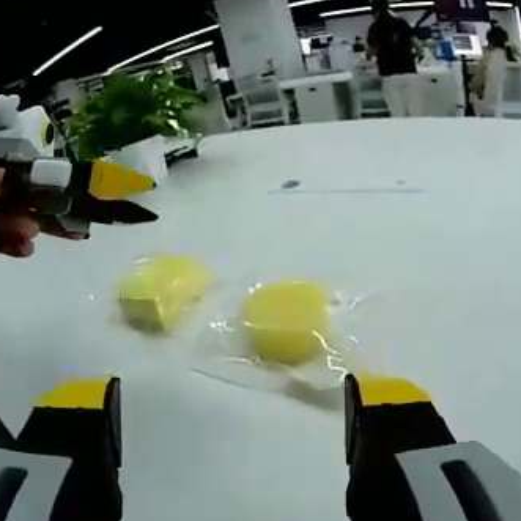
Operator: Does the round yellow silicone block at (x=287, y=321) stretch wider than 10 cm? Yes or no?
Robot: no
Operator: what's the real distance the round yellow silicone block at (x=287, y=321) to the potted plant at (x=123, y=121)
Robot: That's roughly 69.4 cm.
